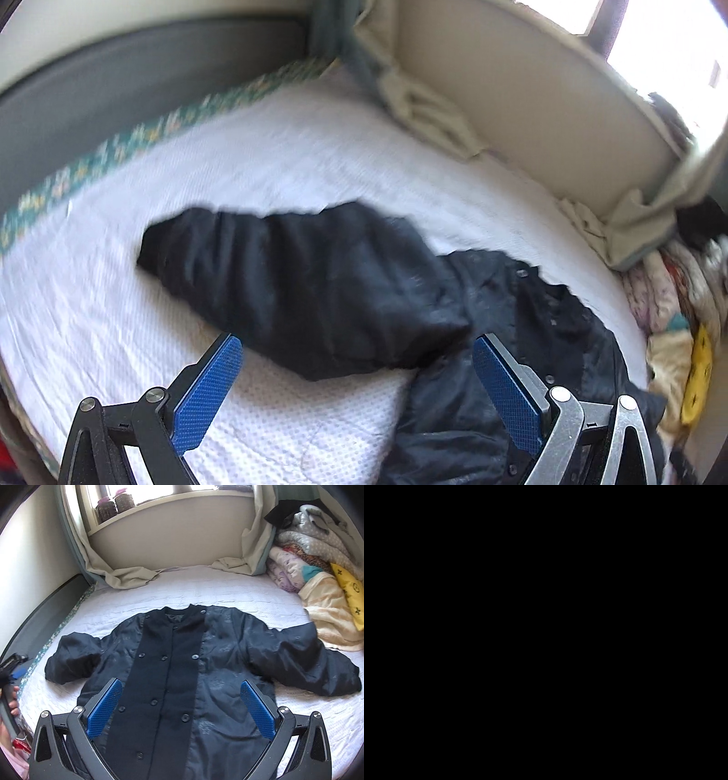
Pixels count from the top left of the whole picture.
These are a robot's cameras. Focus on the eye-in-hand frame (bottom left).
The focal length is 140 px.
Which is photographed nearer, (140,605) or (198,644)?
(198,644)

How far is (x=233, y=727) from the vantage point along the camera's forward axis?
0.194m

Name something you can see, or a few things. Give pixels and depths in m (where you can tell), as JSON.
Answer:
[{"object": "dark navy buttoned jacket", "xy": [177, 666], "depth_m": 0.333}, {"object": "window ledge", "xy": [170, 497]}, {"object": "yellow pillow", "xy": [348, 596]}, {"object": "white bed", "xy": [204, 589], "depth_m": 0.608}]

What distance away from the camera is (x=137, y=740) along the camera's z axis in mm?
211

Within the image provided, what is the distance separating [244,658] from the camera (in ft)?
0.932

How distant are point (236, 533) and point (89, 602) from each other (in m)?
1.103

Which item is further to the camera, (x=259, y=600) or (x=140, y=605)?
(x=140, y=605)

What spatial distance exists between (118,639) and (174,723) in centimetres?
31.0

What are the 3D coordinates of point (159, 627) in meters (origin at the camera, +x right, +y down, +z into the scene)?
(-0.065, -0.039, 0.436)

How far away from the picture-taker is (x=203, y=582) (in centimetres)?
65.9

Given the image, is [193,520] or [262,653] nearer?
[262,653]

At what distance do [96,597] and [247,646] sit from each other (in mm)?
1021

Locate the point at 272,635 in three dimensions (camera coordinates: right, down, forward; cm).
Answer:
(21.9, -1.2, 28.1)

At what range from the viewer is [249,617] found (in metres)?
0.367

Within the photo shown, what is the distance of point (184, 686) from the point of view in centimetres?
28.8

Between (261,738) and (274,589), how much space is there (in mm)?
609

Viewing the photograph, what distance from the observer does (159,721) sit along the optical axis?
0.783 ft

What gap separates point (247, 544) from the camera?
60.7 centimetres
